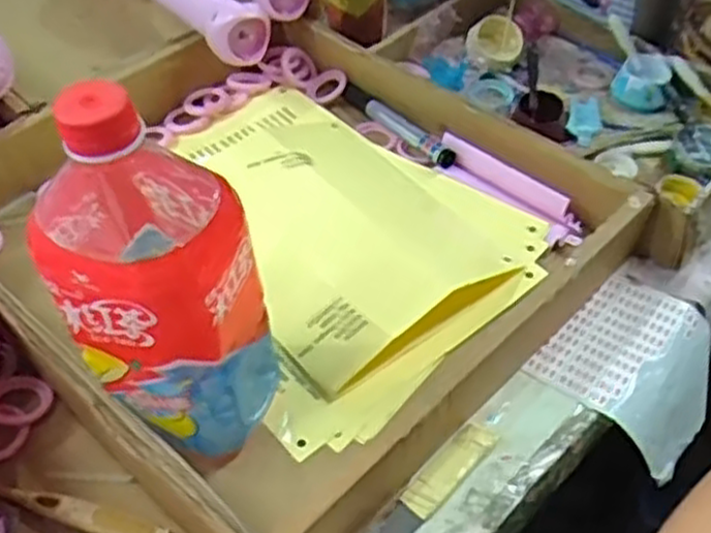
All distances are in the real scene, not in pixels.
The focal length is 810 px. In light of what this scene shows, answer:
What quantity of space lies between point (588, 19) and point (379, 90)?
0.686ft

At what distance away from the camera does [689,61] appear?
25.81 inches

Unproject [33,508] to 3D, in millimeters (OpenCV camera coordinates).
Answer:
(-171, 129, 432)

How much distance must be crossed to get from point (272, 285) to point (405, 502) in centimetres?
16.3

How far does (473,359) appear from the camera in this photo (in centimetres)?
44.5

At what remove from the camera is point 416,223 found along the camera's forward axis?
558 millimetres

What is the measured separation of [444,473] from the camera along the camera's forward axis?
1.474 feet

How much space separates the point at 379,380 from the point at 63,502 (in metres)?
0.186

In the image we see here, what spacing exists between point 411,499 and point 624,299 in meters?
0.208

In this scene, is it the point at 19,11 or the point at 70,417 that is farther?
the point at 19,11

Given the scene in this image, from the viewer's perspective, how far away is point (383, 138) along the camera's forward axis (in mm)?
645

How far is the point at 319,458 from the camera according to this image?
457 millimetres

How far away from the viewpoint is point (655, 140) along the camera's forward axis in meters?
0.631

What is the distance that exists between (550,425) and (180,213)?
0.245 m

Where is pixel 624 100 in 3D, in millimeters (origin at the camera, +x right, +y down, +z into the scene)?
(227, -140, 677)

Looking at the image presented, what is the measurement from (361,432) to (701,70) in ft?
1.414

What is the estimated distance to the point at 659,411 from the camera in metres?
0.499

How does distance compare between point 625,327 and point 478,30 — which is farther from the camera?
point 478,30

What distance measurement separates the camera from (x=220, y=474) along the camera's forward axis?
0.447m

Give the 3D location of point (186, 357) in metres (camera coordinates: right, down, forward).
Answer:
(-0.078, 0.042, 0.377)

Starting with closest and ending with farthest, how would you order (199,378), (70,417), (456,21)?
1. (199,378)
2. (70,417)
3. (456,21)

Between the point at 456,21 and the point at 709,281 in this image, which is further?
the point at 456,21

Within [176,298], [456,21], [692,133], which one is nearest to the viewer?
[176,298]
